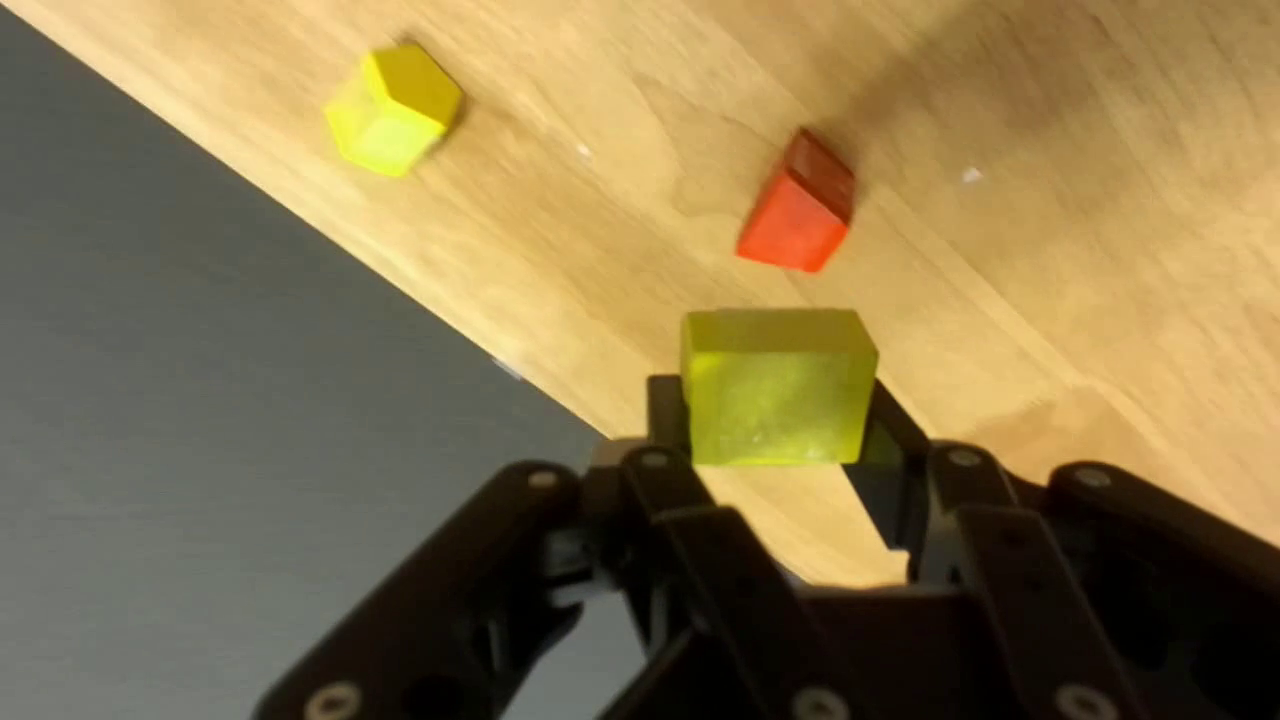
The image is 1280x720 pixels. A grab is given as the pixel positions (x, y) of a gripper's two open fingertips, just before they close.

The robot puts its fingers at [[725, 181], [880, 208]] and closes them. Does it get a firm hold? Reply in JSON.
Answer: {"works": true}

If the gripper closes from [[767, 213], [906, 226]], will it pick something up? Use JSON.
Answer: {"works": false, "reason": "finger_hits_object"}

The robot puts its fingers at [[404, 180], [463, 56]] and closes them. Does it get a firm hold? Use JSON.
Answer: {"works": true}

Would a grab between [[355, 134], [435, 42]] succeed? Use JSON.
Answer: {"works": true}

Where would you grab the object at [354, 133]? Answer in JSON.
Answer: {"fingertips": [[344, 45], [458, 154]]}

